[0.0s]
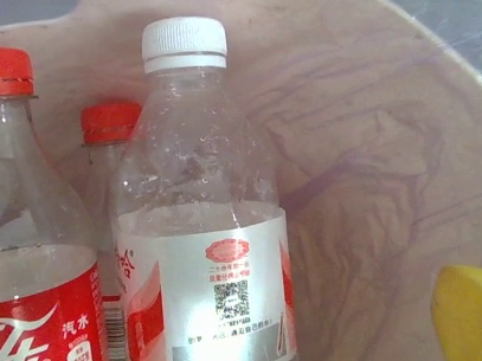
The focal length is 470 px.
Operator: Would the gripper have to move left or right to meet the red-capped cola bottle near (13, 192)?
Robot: left
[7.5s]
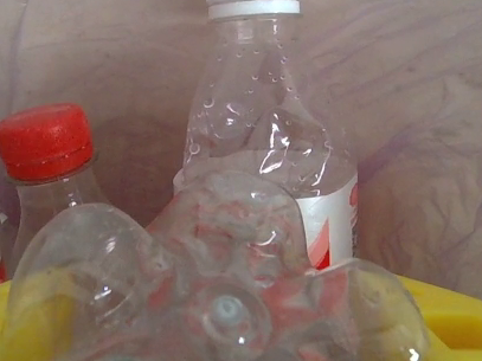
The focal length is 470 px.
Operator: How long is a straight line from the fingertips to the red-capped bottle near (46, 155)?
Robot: 8.1 cm
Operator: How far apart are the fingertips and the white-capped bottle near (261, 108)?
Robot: 7.3 cm
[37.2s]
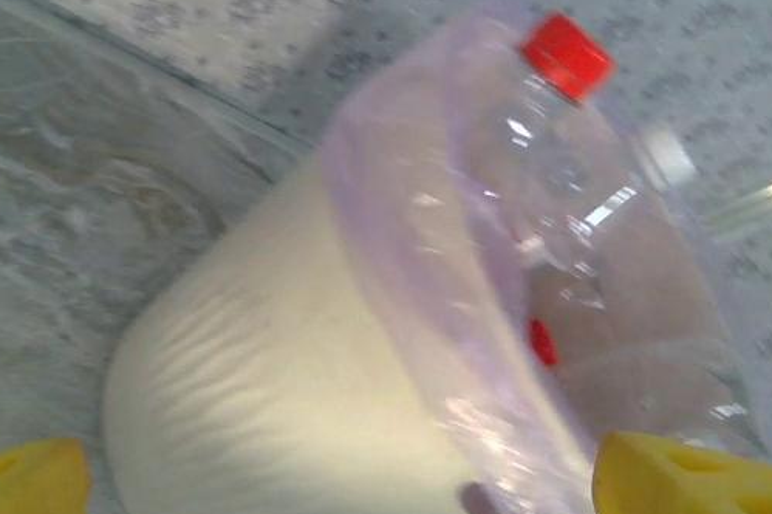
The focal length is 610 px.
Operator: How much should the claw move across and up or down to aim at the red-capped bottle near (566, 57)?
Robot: 7.7 cm to the right; 4.0 cm up
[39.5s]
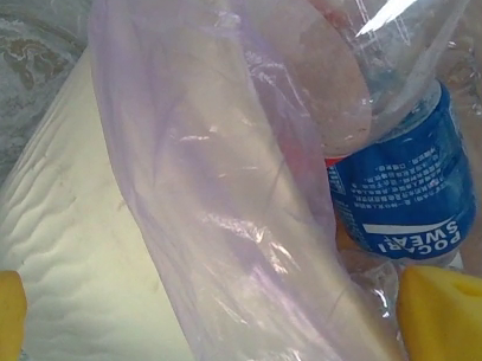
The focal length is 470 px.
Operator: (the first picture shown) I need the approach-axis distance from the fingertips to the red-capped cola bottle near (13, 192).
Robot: 6.3 cm
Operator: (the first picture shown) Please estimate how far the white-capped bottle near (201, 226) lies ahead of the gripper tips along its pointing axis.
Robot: 5.2 cm
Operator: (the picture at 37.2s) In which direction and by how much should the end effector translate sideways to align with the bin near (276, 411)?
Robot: 2.5 cm to the left
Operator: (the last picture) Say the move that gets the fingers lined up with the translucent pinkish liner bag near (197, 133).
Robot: 0.2 cm to the left; 3.1 cm up
